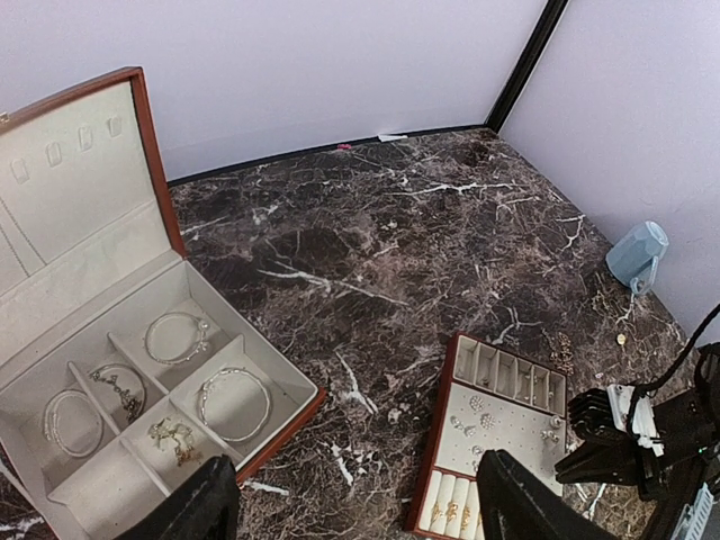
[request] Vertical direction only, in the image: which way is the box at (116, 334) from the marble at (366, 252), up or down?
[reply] down
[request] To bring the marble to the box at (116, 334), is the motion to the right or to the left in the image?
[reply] left
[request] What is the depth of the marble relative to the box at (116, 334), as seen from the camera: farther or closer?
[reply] farther
